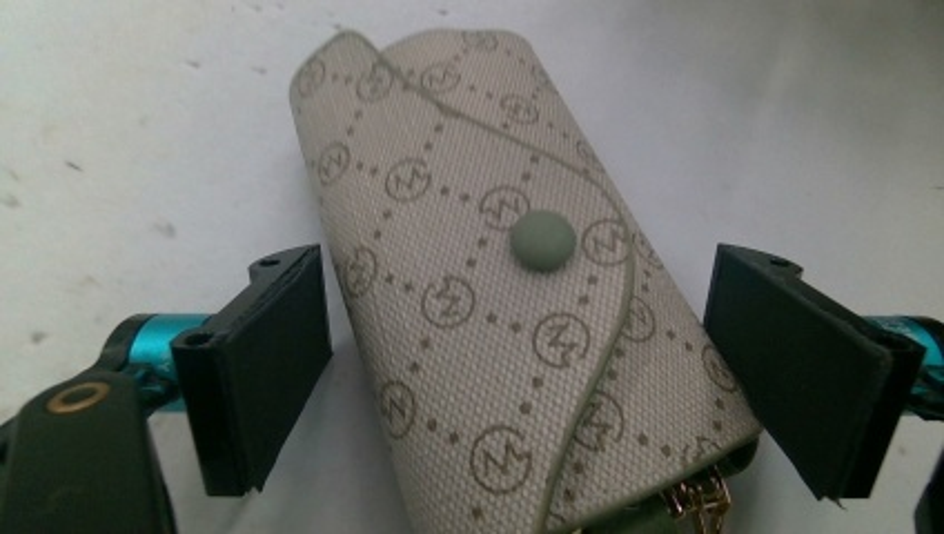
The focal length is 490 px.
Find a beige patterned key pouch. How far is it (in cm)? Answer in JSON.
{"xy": [562, 401], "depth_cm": 6.7}
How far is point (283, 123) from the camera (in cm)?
12.8
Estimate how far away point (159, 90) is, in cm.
13.1
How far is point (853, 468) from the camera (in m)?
0.062
